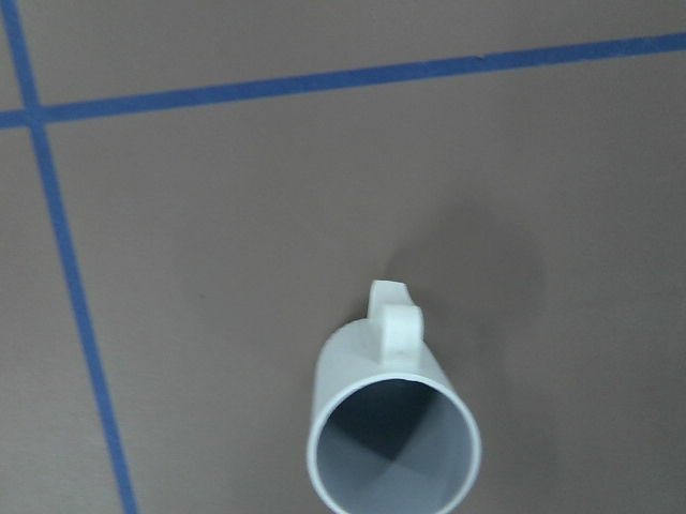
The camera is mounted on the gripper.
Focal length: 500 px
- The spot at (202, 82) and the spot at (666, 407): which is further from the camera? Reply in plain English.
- The spot at (666, 407) is further away.
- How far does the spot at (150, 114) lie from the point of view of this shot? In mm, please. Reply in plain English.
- Approximately 294 mm.
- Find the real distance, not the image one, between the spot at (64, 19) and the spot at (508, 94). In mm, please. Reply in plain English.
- Looks like 261 mm.
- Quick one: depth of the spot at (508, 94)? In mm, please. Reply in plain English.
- It's about 297 mm away.
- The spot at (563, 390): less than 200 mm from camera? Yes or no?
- no
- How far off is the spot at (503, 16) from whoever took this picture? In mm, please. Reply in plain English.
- 289 mm, roughly.
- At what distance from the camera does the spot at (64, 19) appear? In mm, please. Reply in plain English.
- I'd estimate 283 mm.
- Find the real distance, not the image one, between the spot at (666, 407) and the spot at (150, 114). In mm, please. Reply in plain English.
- Around 385 mm.
